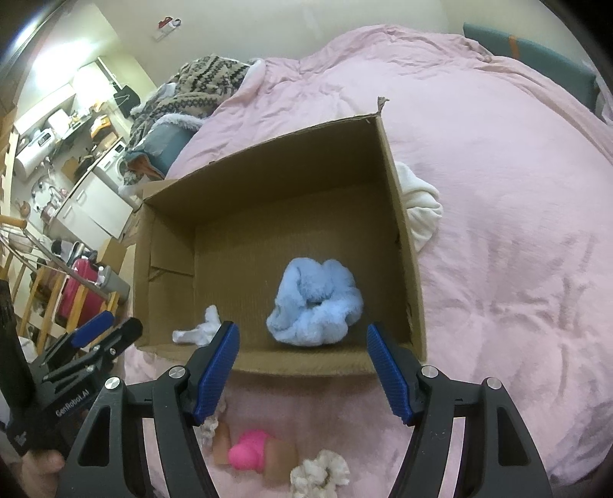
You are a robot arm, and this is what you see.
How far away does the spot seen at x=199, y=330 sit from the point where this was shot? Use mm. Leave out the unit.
254

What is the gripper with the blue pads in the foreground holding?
It isn't holding anything; its jaws are open and empty.

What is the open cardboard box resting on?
A bed with pink bedding

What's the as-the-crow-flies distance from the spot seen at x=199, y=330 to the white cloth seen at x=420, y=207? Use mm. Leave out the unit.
289

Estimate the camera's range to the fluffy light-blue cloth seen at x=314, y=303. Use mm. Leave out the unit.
204

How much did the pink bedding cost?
The photo can't tell us what the pink bedding cost.

